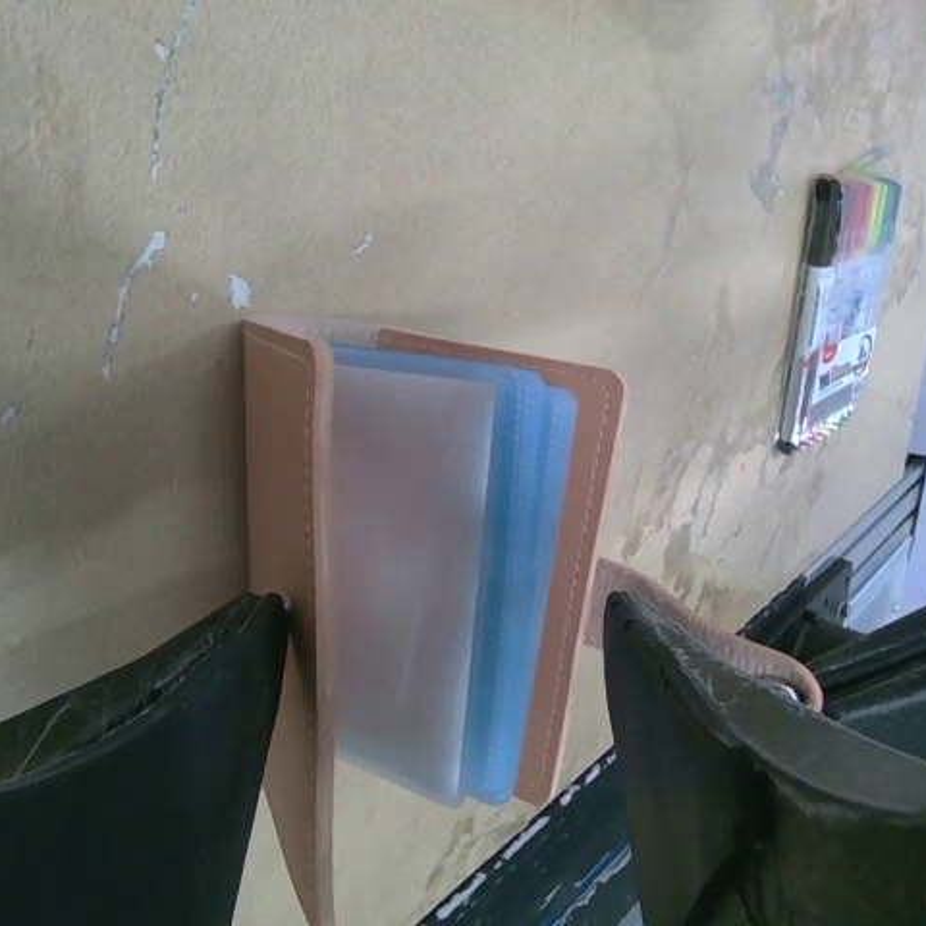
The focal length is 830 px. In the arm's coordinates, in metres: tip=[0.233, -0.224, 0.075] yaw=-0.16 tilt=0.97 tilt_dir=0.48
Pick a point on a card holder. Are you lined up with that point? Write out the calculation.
Card holder: at (294, 502)
Spot straight below the gripper: (374, 582)
Gap right in the picture ~ -0.010 m
Gap up in the picture ~ 0.017 m
Picture right, in the arm's axes = (cos(yaw), sin(yaw)) = (cos(-0.16), sin(-0.16)) = (0.987, -0.159)
Picture up, in the arm's axes = (-sin(yaw), cos(yaw)) = (0.159, 0.987)
Move = gap right * picture right + gap up * picture up = -0.010 * (0.987, -0.159) + 0.017 * (0.159, 0.987) = (-0.007, 0.018) m
Target = tip + move = (0.233, -0.224) + (-0.007, 0.018) = (0.226, -0.206) m
Length of the move = sqrt((-0.007)**2 + 0.018**2) = 0.019 m
Lined up (within 0.02 m)? 0.019 < 0.02, so yes
